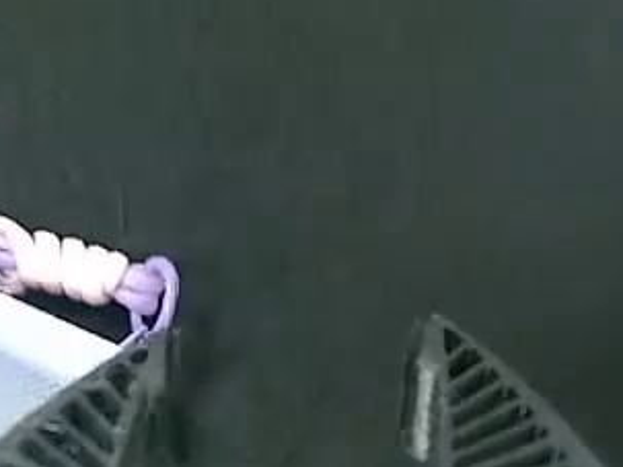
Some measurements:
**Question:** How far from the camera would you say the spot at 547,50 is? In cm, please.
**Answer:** Its depth is about 30.3 cm.

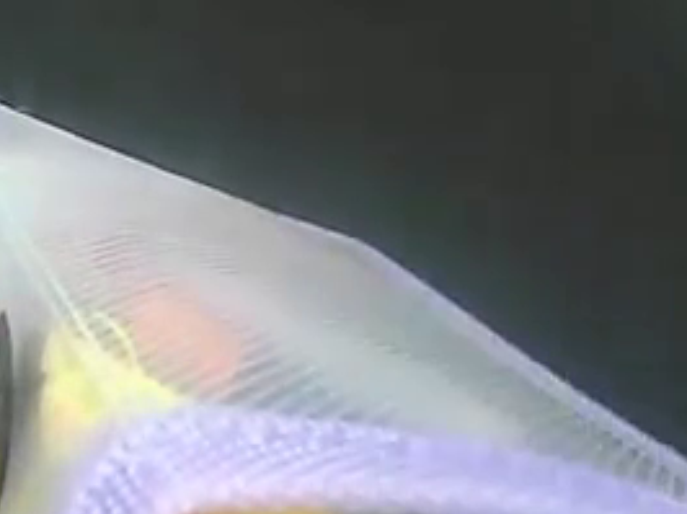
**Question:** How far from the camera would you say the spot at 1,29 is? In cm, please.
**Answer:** Its depth is about 33.8 cm.

